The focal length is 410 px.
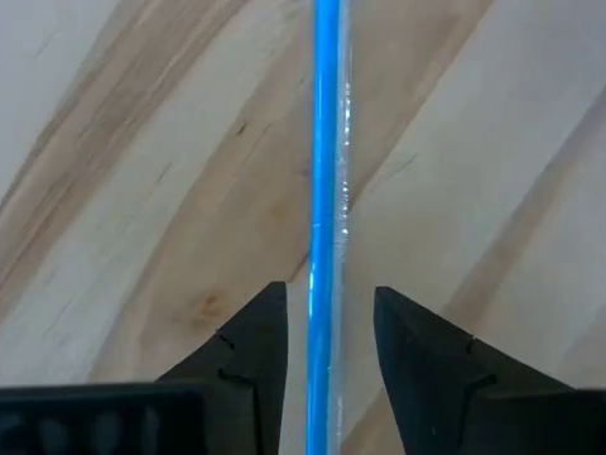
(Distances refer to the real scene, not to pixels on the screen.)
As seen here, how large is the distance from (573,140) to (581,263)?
0.04 meters

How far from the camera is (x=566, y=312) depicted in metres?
0.14

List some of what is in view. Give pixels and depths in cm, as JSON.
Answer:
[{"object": "blue utensil", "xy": [326, 190], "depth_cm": 12.2}]

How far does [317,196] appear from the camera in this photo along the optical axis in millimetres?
122

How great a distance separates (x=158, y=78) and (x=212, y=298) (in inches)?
2.60

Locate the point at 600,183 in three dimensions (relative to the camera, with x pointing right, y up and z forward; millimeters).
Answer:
(93, 14, 128)

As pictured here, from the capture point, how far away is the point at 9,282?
120mm

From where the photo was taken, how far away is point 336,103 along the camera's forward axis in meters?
0.12

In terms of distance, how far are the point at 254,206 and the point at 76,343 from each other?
70mm

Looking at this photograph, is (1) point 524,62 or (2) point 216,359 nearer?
(2) point 216,359

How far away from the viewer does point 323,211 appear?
0.12 meters

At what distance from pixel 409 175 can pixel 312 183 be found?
30 millimetres

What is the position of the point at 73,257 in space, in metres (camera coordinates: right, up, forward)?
(-0.069, -0.009, 0.121)

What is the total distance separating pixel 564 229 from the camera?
0.13 meters

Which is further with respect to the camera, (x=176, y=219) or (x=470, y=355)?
(x=176, y=219)

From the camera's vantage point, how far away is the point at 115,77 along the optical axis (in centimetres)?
11.3

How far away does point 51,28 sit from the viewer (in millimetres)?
110

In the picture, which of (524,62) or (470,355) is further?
(524,62)
